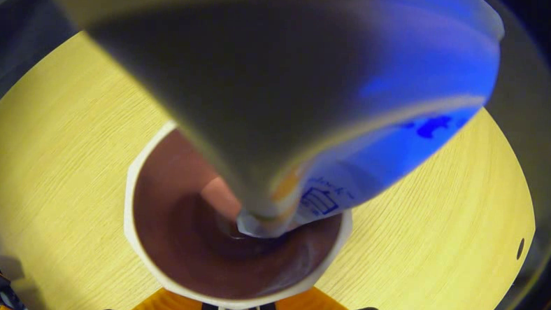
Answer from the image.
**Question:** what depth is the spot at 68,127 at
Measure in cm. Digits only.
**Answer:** 17.6

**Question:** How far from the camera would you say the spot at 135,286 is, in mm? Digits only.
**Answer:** 132

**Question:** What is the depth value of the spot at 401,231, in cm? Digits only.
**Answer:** 17.2

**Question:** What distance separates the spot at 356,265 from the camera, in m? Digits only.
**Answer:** 0.158

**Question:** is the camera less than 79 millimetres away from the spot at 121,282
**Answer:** No

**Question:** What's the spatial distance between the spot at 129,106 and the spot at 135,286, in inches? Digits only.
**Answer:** 7.8

